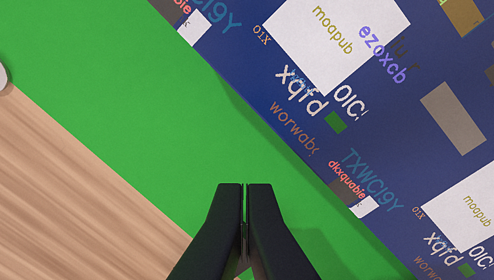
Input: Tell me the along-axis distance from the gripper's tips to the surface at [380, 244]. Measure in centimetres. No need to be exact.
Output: Around 5 cm
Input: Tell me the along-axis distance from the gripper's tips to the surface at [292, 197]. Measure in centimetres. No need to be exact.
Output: Around 5 cm
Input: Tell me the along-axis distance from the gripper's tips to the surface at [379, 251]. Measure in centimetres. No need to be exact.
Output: Around 5 cm
